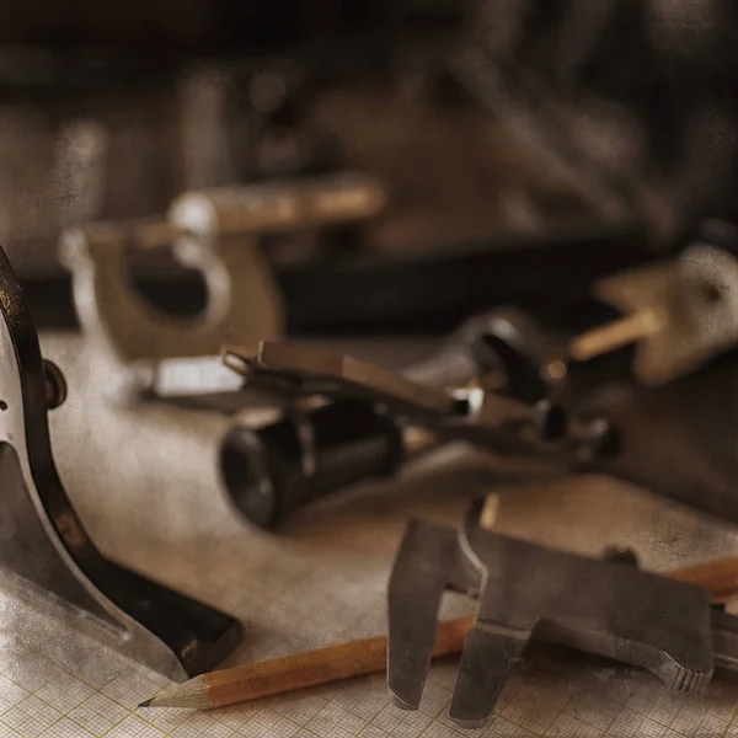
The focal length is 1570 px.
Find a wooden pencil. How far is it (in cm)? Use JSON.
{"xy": [297, 672], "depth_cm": 32.5}
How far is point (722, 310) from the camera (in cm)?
45.4
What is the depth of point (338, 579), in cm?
36.4
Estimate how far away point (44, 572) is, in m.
0.334
